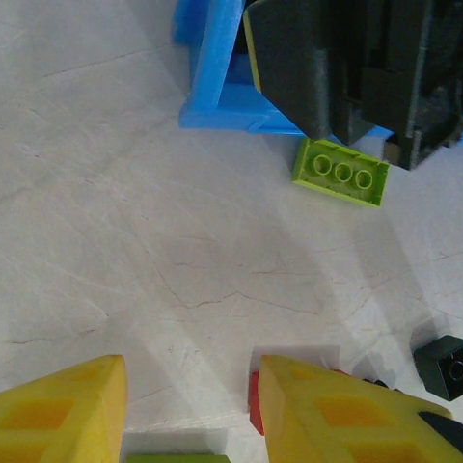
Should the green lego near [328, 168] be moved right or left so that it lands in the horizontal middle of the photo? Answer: Left
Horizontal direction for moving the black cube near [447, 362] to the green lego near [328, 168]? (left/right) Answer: Left
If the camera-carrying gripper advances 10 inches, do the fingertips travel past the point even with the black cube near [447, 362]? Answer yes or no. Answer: Yes
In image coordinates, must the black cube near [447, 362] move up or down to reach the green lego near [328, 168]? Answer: Up
